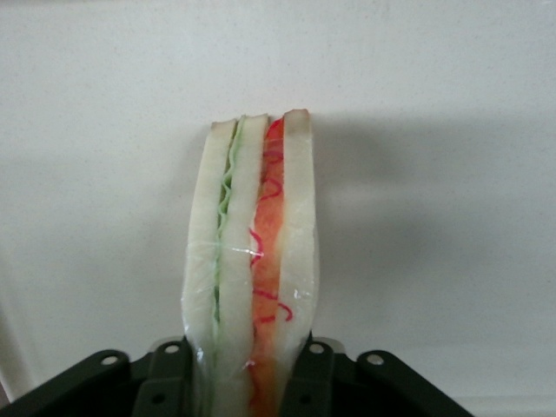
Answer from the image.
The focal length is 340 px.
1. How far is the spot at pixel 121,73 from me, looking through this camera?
Approximately 16 cm
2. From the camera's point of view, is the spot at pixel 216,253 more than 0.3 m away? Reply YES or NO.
NO
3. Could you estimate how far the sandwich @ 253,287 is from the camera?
Approximately 11 cm
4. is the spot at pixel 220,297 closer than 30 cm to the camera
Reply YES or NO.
YES
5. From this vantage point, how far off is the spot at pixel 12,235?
Approximately 19 cm
